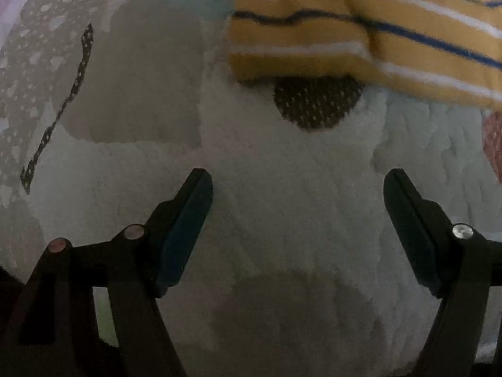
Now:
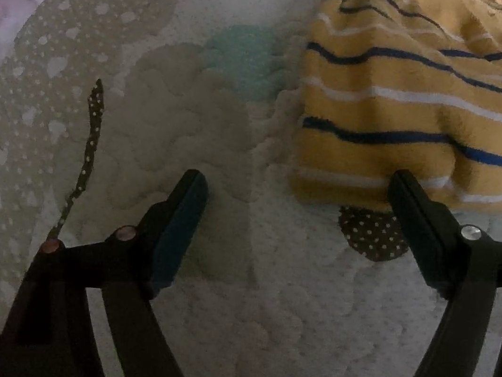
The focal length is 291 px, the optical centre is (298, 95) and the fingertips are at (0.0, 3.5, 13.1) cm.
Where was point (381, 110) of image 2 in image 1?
out of view
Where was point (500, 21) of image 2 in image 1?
out of view
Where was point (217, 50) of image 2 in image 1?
out of view
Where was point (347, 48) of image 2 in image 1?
out of view
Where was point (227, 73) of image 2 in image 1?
[186, 5]
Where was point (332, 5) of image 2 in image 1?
out of view
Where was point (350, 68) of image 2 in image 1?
out of view
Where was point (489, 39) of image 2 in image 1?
out of view
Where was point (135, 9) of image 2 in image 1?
out of view
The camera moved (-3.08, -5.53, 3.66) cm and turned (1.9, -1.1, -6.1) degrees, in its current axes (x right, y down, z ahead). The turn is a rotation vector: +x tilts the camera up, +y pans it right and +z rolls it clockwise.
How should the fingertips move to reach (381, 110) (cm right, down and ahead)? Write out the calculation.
Same point in image 1: out of view, so can't triangulate
Estimated depth: about 12.5 cm
Right of the camera = (x - centre x) * depth / focal length = (381 - 298) * 12.5 / 291 = 3.6 cm
Down from the camera = (y - centre y) * depth / focal length = (110 - 95) * 12.5 / 291 = 0.6 cm
From the fingertips = (right, down, depth) - fingertips = (3.6, 0.6, 12.5) - (0.0, 3.5, 13.1) = (3.6, -2.9, -0.6) cm
Between the fingers? no
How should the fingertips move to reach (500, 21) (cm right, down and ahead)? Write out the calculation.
Same point in image 1: out of view, so can't triangulate
Estimated depth: about 22.7 cm
Right of the camera: about 19.7 cm
Down from the camera: about -7.2 cm
From the fingertips = (right, down, depth) - fingertips = (19.7, -7.2, 22.7) - (0.0, 3.5, 13.1) = (19.7, -10.7, 9.6) cm
Between the fingers? no
